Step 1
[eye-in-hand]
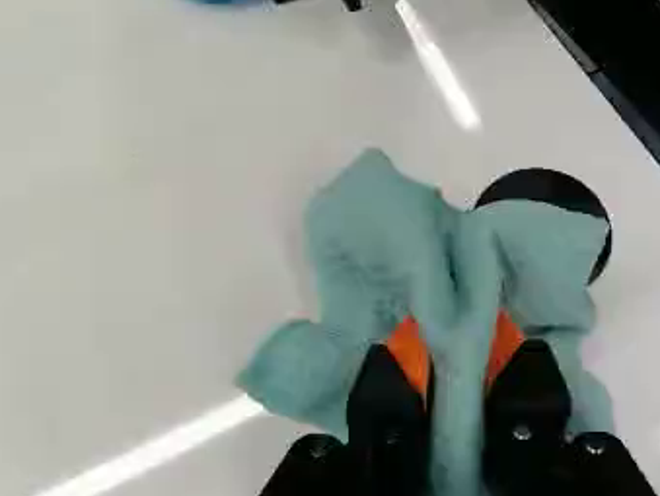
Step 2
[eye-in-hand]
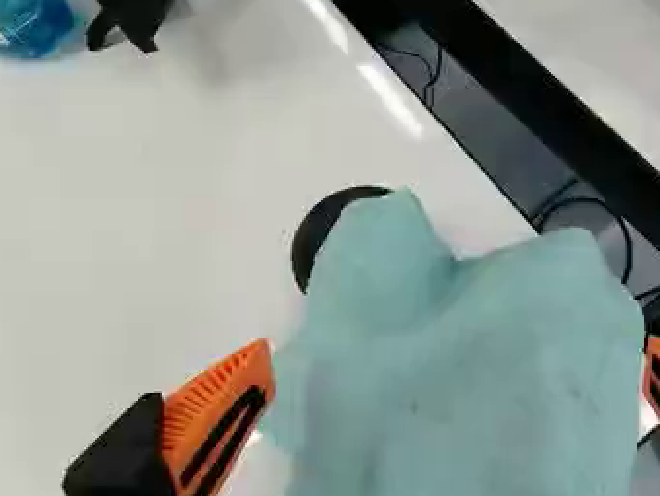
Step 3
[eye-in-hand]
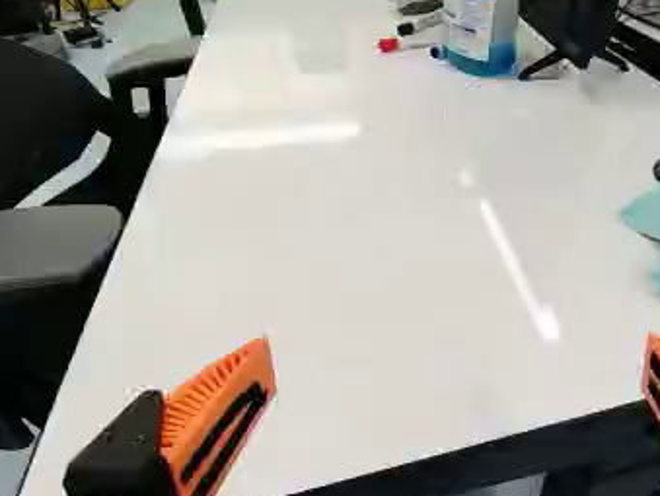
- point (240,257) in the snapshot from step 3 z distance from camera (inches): 13
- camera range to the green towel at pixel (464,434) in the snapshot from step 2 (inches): 8
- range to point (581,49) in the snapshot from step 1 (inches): 14
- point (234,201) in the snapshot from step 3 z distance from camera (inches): 15
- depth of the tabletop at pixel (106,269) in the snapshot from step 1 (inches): 13
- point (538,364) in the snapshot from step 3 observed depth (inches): 10
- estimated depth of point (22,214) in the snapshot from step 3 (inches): 14
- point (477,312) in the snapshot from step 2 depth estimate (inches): 9
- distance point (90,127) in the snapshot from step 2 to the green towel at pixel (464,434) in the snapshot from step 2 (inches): 13
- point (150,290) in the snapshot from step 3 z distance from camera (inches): 12
